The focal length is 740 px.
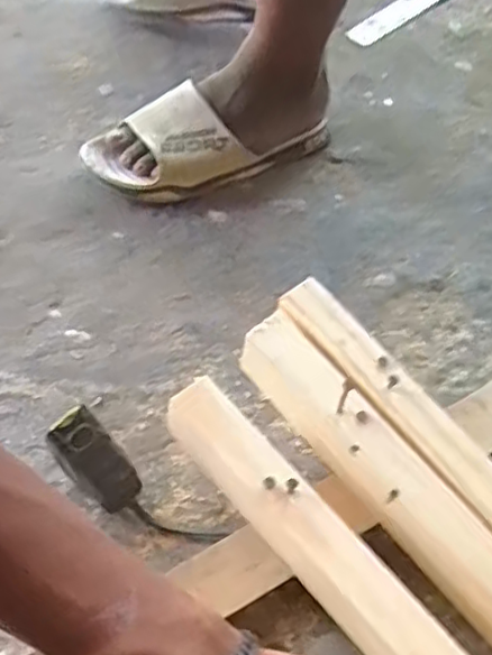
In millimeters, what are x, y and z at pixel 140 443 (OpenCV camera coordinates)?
(-90, 99, 625)

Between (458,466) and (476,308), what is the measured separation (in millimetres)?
247

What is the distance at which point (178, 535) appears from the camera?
0.57 m

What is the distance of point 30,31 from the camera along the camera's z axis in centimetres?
95.4

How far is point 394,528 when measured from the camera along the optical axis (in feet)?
1.75

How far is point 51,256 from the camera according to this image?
0.74m

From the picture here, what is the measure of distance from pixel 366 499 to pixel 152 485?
176 mm

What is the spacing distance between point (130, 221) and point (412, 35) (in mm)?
506

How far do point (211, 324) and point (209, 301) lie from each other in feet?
0.09

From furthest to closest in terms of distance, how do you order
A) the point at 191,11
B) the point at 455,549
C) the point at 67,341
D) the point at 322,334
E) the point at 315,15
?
the point at 191,11, the point at 315,15, the point at 67,341, the point at 322,334, the point at 455,549

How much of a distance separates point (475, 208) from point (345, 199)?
144mm

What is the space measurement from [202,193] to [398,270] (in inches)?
8.63

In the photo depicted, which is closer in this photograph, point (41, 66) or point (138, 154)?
point (138, 154)

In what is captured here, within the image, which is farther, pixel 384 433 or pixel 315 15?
pixel 315 15

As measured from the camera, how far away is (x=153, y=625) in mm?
280

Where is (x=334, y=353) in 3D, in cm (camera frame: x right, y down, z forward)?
(6.7, 2.1, 56.7)

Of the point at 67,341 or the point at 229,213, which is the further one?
the point at 229,213

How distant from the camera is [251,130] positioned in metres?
0.82

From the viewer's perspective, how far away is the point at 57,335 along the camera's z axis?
2.214ft

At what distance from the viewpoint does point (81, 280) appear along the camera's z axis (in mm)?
719

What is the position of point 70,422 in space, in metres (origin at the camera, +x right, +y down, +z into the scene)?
(-0.128, 0.069, 0.533)

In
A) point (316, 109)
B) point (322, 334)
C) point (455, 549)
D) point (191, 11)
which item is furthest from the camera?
point (191, 11)
